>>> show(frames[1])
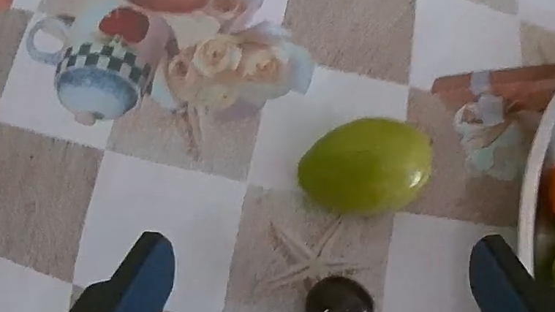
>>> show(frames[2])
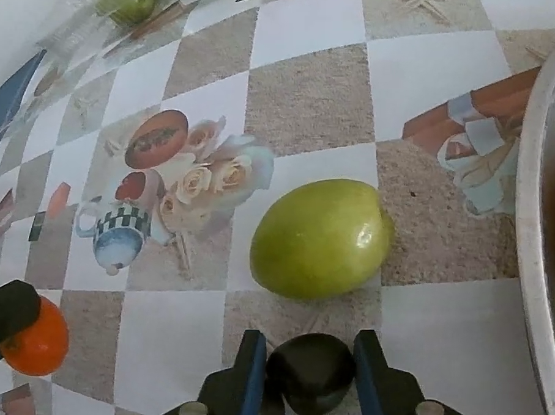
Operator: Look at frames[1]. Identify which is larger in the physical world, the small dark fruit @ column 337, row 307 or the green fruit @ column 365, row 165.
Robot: green fruit
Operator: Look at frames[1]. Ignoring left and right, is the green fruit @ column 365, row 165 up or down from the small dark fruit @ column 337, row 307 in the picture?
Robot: up
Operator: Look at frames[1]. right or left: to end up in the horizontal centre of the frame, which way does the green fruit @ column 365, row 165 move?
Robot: left
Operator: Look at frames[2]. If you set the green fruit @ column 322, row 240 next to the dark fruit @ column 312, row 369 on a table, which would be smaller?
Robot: dark fruit
